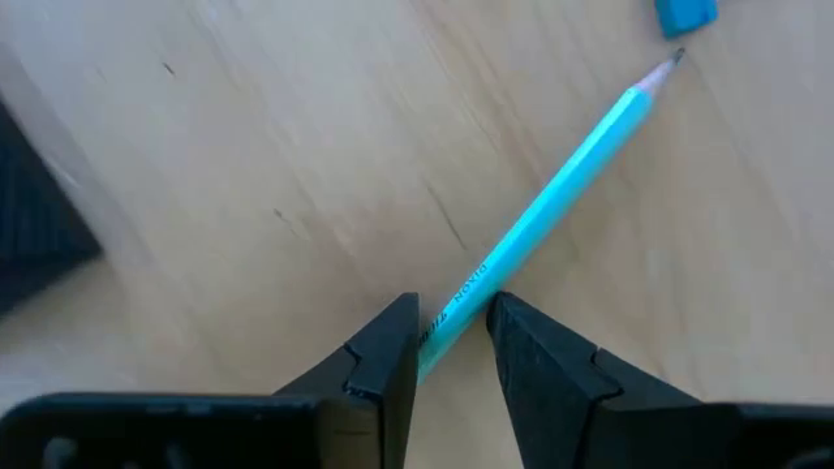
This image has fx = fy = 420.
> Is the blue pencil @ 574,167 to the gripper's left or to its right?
Right for the blue pencil @ 574,167.
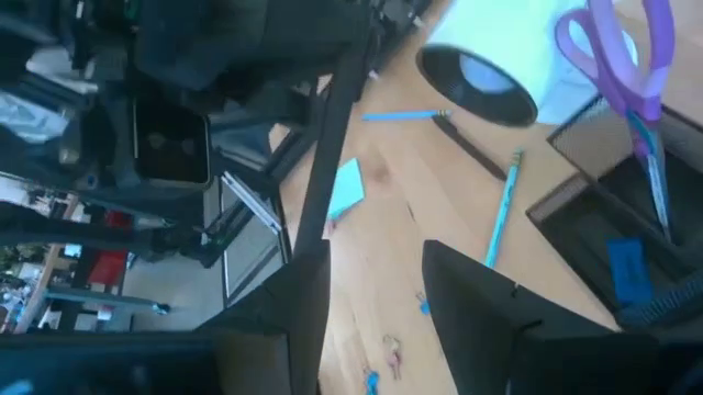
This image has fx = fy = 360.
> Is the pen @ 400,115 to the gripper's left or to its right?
Right for the pen @ 400,115.
